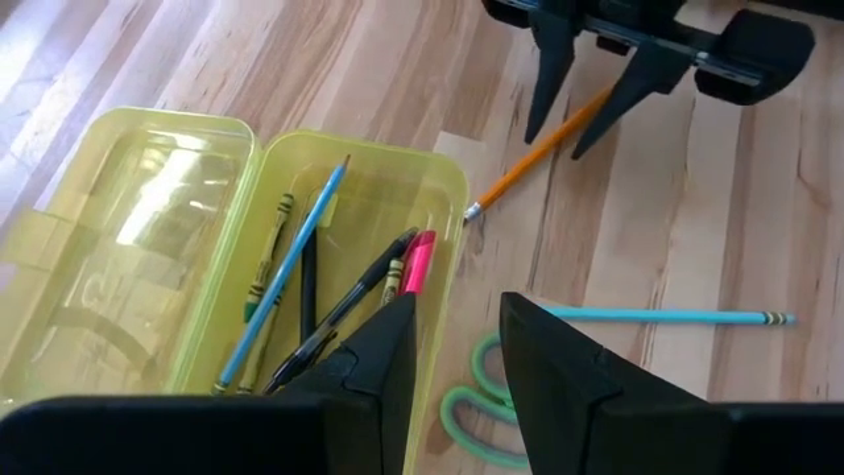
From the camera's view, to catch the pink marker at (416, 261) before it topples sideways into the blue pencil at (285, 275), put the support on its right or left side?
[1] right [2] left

[2] left

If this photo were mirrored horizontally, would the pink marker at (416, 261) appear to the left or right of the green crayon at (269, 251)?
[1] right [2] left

[2] left

